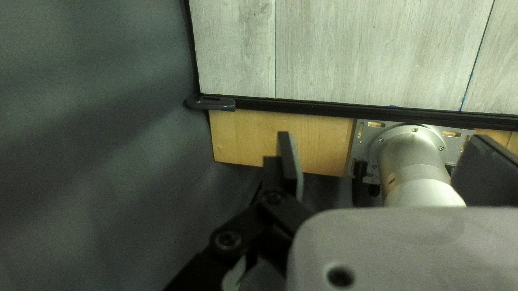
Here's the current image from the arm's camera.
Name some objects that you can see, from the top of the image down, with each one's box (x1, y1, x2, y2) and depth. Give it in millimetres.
- light wooden board: [462, 0, 518, 114], 432 mm
- light wooden board: [190, 0, 275, 97], 512 mm
- light wooden board: [276, 0, 492, 110], 440 mm
- gray fabric curtain: [0, 0, 257, 291], 386 mm
- light wooden board: [210, 110, 355, 176], 593 mm

